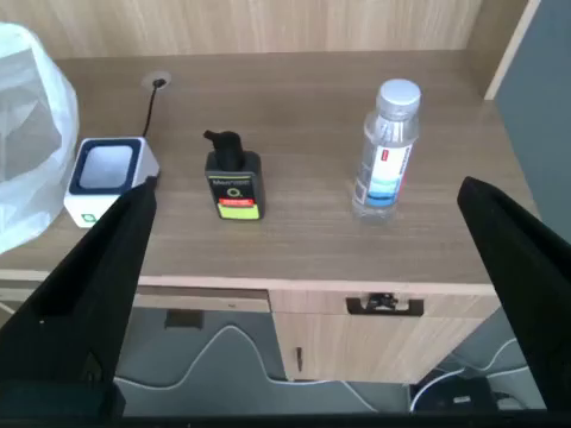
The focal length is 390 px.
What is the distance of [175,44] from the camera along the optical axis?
2.376 feet

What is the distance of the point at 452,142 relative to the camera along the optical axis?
58.7 cm

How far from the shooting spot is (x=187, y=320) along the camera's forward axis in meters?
1.146

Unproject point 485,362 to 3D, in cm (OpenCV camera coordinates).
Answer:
(57.7, 42.7, 111.9)

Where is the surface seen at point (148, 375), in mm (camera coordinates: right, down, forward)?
(-388, 455, 1075)

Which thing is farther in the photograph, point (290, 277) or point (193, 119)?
point (193, 119)

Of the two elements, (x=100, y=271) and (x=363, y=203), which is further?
(x=363, y=203)

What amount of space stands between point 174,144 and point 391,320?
442mm

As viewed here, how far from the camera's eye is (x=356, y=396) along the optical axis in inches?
41.08

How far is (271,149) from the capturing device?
23.34 inches

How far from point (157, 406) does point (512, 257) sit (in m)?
1.150

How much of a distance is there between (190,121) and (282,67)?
20.3cm

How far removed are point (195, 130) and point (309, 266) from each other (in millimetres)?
303

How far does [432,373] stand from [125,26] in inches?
44.79

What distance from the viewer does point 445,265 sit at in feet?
1.558

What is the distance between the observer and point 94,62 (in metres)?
0.740

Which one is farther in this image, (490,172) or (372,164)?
(490,172)

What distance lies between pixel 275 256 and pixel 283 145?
190 millimetres

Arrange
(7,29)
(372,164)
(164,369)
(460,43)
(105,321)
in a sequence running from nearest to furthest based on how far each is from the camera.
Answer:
(105,321) → (372,164) → (7,29) → (460,43) → (164,369)

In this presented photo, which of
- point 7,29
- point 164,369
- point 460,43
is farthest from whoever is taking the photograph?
point 164,369

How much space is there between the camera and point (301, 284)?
0.478m

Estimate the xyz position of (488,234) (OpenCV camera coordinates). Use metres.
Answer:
(0.054, 0.005, 0.103)

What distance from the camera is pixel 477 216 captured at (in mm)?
109
